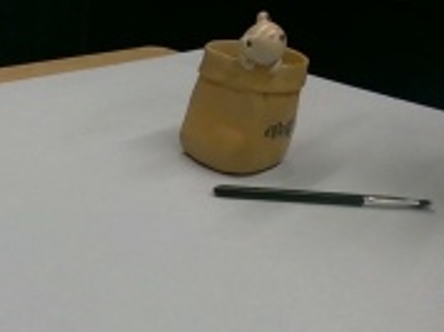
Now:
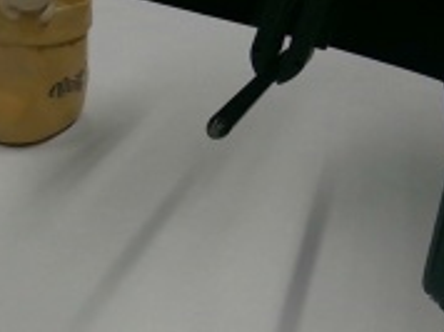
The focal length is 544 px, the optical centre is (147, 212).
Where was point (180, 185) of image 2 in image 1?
[373, 222]
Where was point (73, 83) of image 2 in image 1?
[284, 128]
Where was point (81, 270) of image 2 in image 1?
[285, 267]
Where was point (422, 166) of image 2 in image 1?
out of view
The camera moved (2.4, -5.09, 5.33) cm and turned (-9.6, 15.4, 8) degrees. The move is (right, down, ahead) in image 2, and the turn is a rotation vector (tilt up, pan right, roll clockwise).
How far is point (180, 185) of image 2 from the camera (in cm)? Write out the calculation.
Same point in image 1: (373, 222)
Lens distortion: small
With the camera's turn undone = (373, 222) rotated by (9.6, -15.4, -8) degrees = (211, 112)
Shift in y = 112 - 185 = -73 px
Pixels from centre = 112 - 212 = -100 px
Depth = (focal length · move down - pixels from centre · move ahead) / shift = (544 · (-5.09) - (-100) · 5.33) / (-73) = (-2768.96 - (-533)) / (-73) = -2235.96 / (-73) = 30.6 cm
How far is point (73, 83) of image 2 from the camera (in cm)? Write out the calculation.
Same point in image 1: (284, 128)
Lens distortion: small
With the camera's turn undone = (284, 128) rotated by (9.6, -15.4, -8) degrees = (118, 26)
Shift in y = 26 - 83 = -57 px
Pixels from centre = 26 - 212 = -186 px
Depth = (focal length · move down - pixels from centre · move ahead) / shift = (544 · (-5.09) - (-186) · 5.33) / (-57) = (-2768.96 - (-991.38)) / (-57) = -1777.58 / (-57) = 31.2 cm
